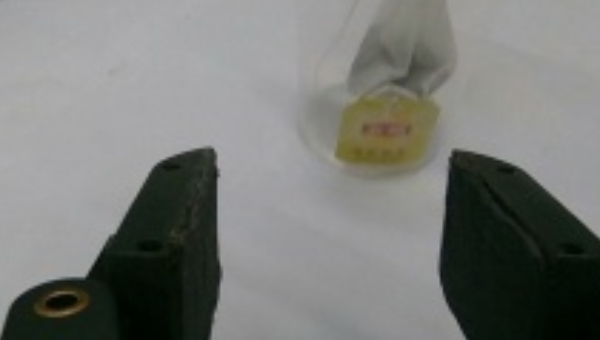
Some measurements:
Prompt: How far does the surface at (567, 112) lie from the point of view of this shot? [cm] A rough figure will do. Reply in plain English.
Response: The surface at (567, 112) has a depth from the camera of 23 cm.

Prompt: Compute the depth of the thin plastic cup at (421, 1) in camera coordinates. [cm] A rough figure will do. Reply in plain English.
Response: The estimated depth of the thin plastic cup at (421, 1) from the camera is 16 cm.

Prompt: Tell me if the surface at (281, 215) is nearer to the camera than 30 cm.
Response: yes

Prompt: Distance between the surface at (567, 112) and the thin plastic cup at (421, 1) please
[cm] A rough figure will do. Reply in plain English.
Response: A string stretched from the surface at (567, 112) to the thin plastic cup at (421, 1) would measure 10 cm.

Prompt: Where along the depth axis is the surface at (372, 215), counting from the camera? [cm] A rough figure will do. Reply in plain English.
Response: In this image, the depth of the surface at (372, 215) is roughly 19 cm.

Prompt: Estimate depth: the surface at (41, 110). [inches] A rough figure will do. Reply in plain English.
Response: Measured from the camera, the surface at (41, 110) is 8 in away.

